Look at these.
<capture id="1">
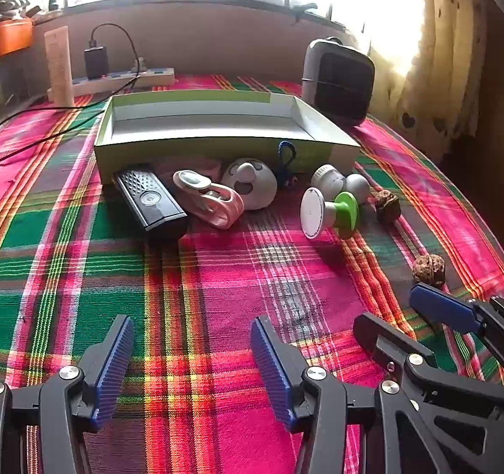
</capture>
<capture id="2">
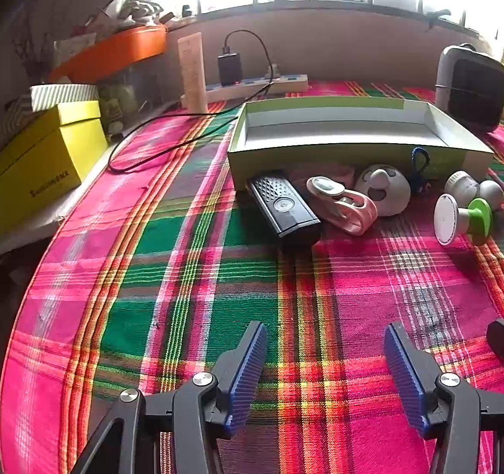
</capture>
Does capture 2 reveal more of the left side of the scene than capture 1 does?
Yes
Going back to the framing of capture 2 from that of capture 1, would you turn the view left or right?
Left
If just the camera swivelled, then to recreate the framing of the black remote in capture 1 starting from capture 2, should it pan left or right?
Right
